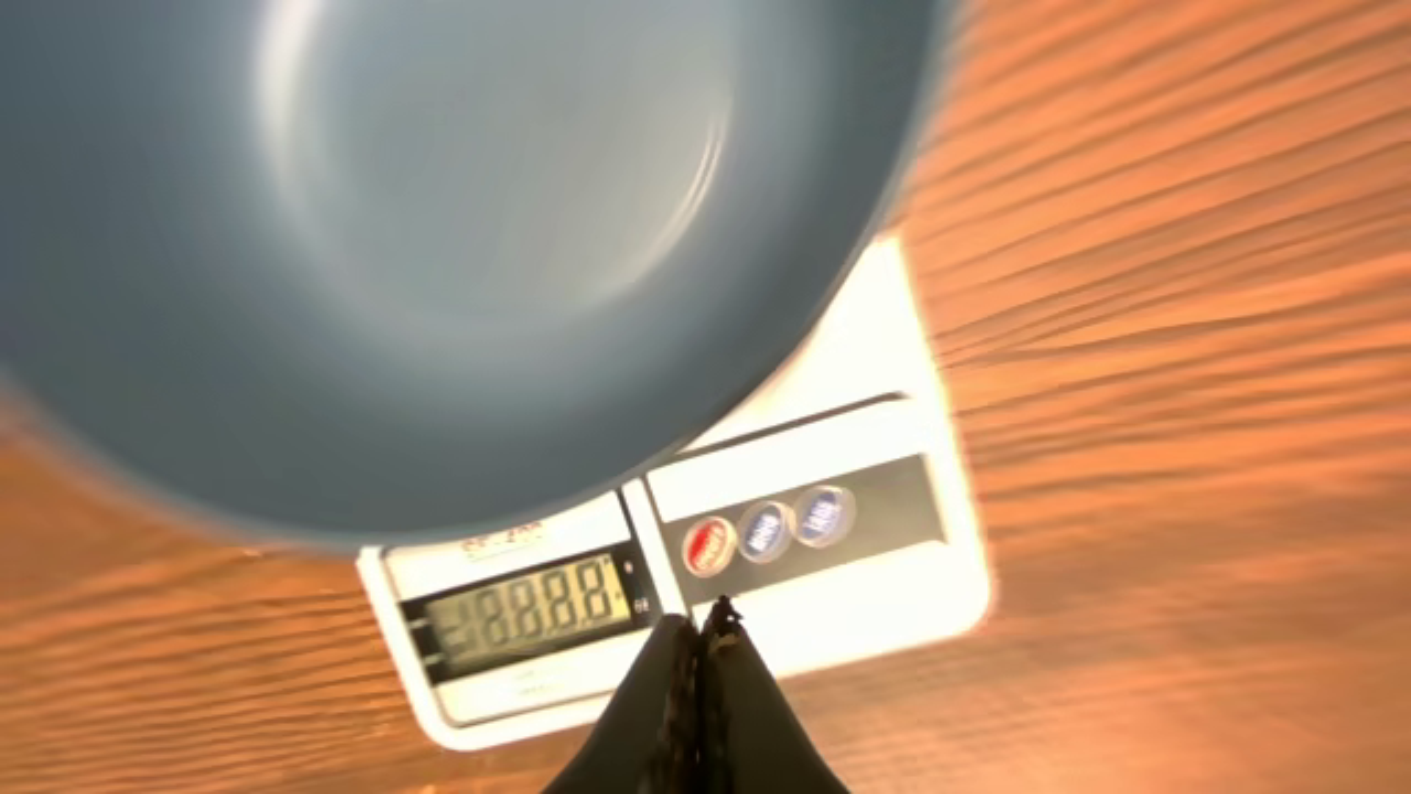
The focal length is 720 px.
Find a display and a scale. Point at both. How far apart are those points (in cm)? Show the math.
Display: at (521, 614), depth ~ 18.2 cm
Scale: at (801, 517), depth ~ 17.2 cm
Gap in the image plane ~ 7.5 cm
Depth gap = 18.2 - 17.2 = 1.0 cm
Straight-line distance = sqrt(gap in the image plane**2 + depth gap**2) = sqrt(7.5**2 + 1.0**2) = 7.6 cm
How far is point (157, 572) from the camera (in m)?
0.21
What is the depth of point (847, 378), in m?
0.17
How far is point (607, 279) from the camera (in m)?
0.16
